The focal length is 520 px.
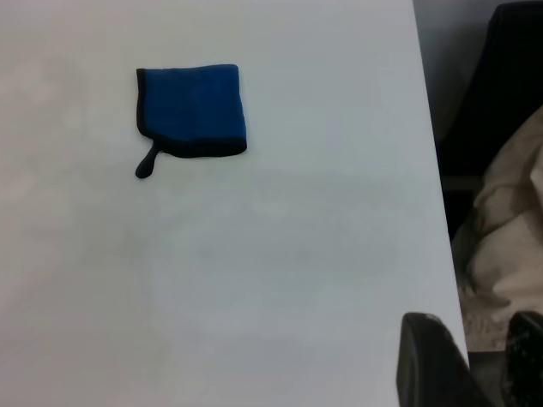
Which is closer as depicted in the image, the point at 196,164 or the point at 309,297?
the point at 309,297

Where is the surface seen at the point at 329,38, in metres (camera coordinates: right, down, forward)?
(0.071, -0.202, 0.641)

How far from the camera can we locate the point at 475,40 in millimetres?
897

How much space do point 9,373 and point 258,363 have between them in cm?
20.6

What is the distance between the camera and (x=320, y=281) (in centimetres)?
48.8

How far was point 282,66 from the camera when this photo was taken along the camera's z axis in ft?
2.016

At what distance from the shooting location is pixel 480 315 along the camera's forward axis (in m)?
0.668

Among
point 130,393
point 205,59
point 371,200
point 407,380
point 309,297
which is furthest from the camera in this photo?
point 205,59

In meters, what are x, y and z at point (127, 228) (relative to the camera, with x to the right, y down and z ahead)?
(-0.139, 0.024, 0.502)

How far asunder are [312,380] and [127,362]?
6.20 inches

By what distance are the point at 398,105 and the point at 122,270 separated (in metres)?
0.350

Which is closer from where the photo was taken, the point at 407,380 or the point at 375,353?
the point at 407,380

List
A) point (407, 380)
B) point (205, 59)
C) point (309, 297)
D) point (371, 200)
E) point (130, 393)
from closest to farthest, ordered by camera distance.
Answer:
1. point (407, 380)
2. point (130, 393)
3. point (309, 297)
4. point (371, 200)
5. point (205, 59)

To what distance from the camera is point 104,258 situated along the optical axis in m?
0.486

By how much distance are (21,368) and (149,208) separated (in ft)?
0.583

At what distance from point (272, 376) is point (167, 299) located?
115 mm

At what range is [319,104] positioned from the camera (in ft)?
1.937

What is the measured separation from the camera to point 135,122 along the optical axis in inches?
22.13

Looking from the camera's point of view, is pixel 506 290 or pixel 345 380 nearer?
pixel 345 380

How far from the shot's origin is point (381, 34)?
25.55 inches

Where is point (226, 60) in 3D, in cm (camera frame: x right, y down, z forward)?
(-5.2, -16.8, 61.3)

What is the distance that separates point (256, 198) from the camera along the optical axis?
0.527 meters

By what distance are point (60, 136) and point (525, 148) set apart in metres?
0.593
